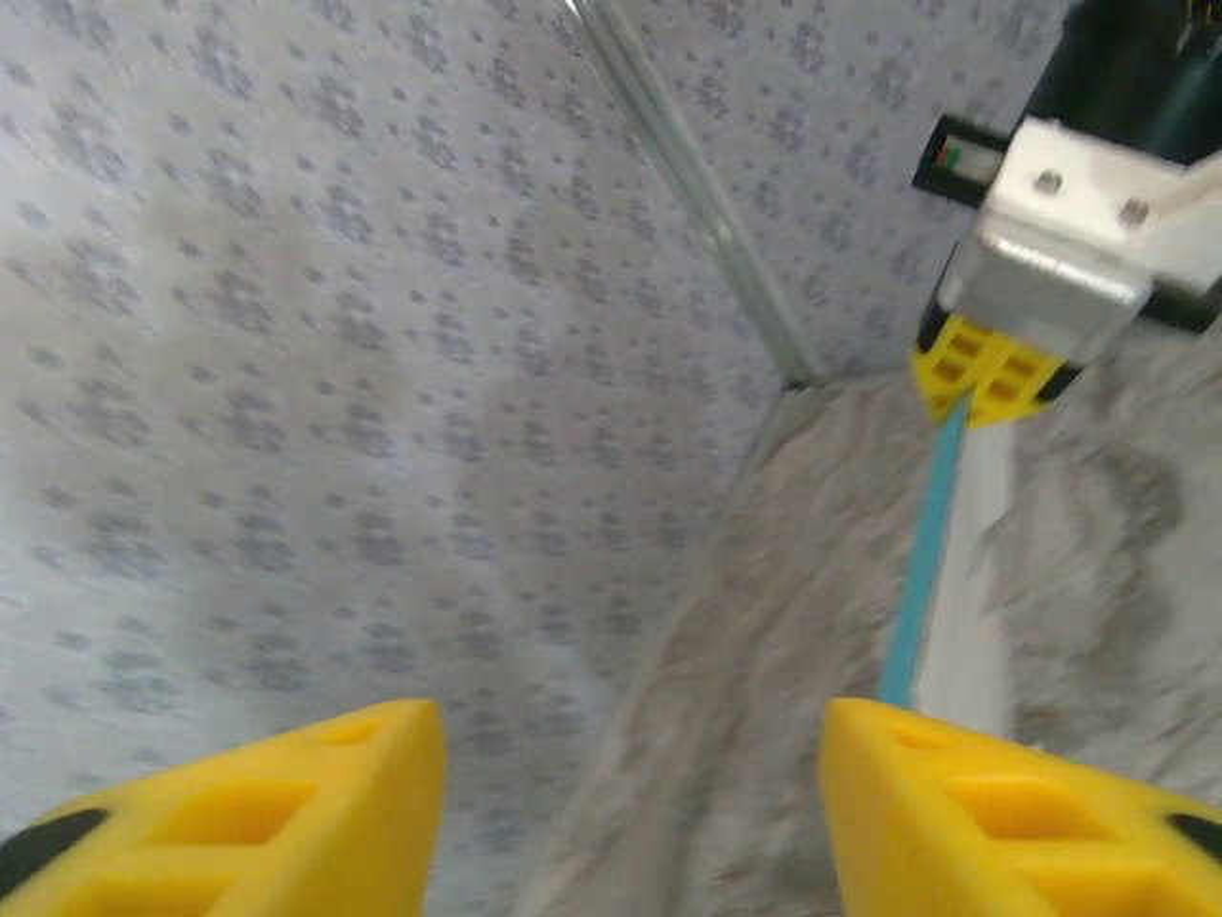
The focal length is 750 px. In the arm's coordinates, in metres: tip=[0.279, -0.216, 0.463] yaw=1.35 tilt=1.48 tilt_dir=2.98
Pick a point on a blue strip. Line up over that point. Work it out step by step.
Blue strip: at (902, 663)
Going straight down, the gripper lands: below the image
Gap right in the image ≈ 0.021 m
Gap up in the image ≈ 0.073 m
Image right, in the arm's axes = (cos(yaw), sin(yaw)) = (cos(1.35), sin(1.35)) = (0.219, 0.976)
Image up, in the arm's axes = (-sin(yaw), cos(yaw)) = (-0.976, 0.219)
Move = gap right · image right + gap up · image up = 0.021 · (0.219, 0.976) + 0.073 · (-0.976, 0.219) = (-0.067, 0.036) m
Goal = tip + move = (0.279, -0.216) + (-0.067, 0.036) = (0.212, -0.180) m
Distance to move = √((-0.067)² + 0.036²) = 0.076 m
Lined up to begin with (within 0.02 m)? 0.076 ≥ 0.02, so no
